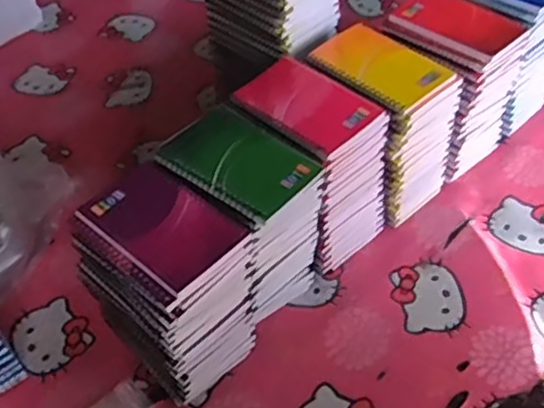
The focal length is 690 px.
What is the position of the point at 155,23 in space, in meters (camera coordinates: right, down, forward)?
(-0.187, -0.291, 1.089)

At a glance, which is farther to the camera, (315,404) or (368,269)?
(368,269)

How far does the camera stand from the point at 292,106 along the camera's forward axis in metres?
0.645

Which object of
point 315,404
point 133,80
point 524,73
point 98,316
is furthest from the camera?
point 133,80

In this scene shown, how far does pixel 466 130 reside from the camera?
77.8 cm

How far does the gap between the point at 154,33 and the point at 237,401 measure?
63.8 cm

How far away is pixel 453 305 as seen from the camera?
704 millimetres

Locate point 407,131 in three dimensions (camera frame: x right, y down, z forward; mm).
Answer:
(133, -72, 676)

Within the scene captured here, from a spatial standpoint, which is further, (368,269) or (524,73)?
(524,73)

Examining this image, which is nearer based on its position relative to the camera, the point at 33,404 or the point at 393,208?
the point at 33,404

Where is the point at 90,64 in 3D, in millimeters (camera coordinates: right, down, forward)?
(-273, -211, 1023)

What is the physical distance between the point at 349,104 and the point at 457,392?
0.284 meters

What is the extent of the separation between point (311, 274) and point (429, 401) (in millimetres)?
171

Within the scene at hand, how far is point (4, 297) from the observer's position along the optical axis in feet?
2.353

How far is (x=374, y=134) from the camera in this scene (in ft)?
2.167

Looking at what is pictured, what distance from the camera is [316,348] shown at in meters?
0.674

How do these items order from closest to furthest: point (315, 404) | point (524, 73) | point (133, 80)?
point (315, 404) → point (524, 73) → point (133, 80)

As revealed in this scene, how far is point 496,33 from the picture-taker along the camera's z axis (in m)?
0.802

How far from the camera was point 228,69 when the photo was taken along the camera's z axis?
83.5 centimetres

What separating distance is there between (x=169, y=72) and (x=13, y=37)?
0.898 ft

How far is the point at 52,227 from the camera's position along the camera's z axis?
76.5 centimetres

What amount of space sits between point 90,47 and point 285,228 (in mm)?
591

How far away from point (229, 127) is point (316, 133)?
8.3cm
